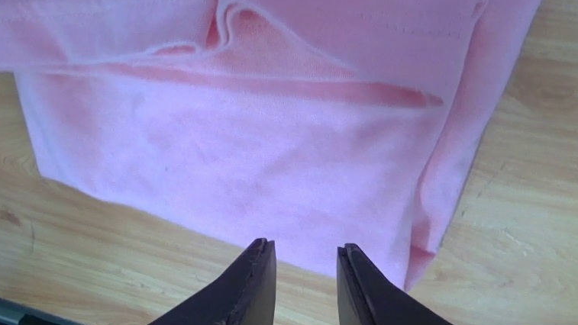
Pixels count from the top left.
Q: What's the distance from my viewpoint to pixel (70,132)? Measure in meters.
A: About 0.231 metres.
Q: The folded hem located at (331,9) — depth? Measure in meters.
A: 0.151 metres, roughly.
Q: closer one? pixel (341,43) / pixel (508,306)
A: Pixel (341,43), it seems.
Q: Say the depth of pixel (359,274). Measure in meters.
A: Approximately 0.109 metres.
